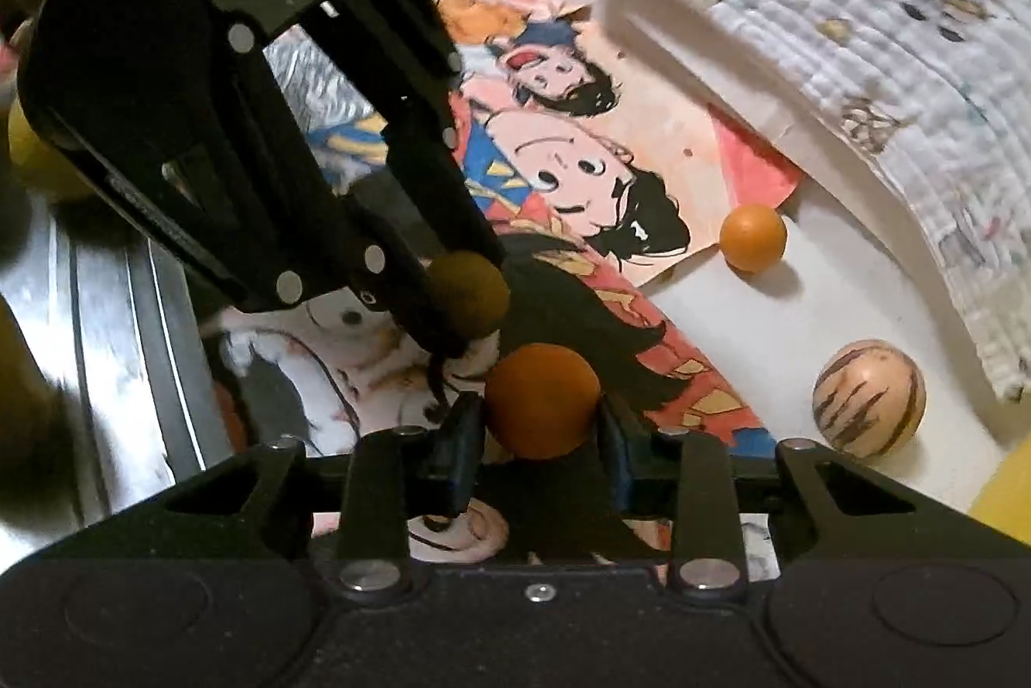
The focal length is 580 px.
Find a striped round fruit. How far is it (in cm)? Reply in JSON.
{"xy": [871, 390], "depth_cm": 19.7}
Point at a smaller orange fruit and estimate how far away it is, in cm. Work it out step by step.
Pixel: (755, 232)
Edges: (753, 204), (753, 273)
Apparent size = 273 - 204 = 69 px
Physical size ≈ 3.3 cm
Depth = focal length × physical size / apparent size = 580 × 3.3 / 69 = 27.7 cm
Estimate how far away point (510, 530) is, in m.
0.16
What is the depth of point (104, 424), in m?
0.13
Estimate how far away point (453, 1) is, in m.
0.38
